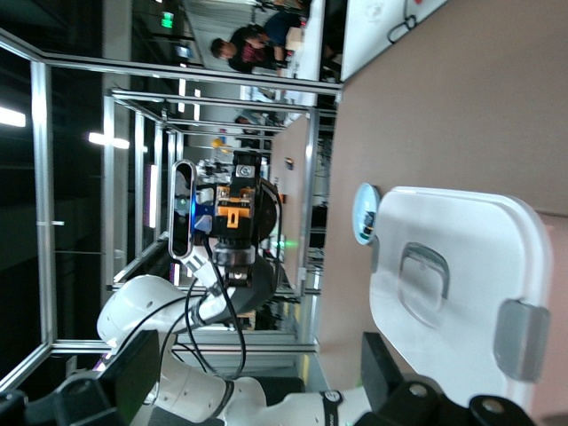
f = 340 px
Give me the range from the camera to the switch at column 232, row 211. Use m. A rough figure will do. Leave out the unit. Answer: 0.36
Depth estimate for the spot at column 177, row 323, please. Use m. A rough figure will do. Leave out the unit. Answer: 0.63
What's the depth of the spot at column 360, row 338 in this frame? Use m. A rough figure will do. Leave out the unit. Answer: 1.05
distance camera the spot at column 533, row 185
Use m. A rough figure will do. Leave out the unit. Answer: 0.46
Distance from the spot at column 65, row 66 to the switch at column 232, row 211? Use m. A rough figure will do. Leave out the unit. Answer: 1.33
What distance separates the spot at column 65, row 66 from the camera? Use m. A rough figure will do. Leave out the unit. Answer: 1.28
Given the spot at column 517, row 201 and the spot at column 537, row 127, return the one closer to the camera. Answer: spot at column 517, row 201
What's the camera depth reading for the spot at column 228, row 247? Use m. A rough figure will do. Leave out the unit. Answer: 0.36
